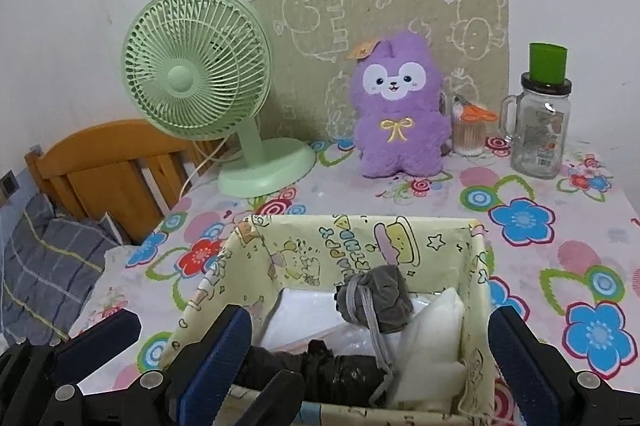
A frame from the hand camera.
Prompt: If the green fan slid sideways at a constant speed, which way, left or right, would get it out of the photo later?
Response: right

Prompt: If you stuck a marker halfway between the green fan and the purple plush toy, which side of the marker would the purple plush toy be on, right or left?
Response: right

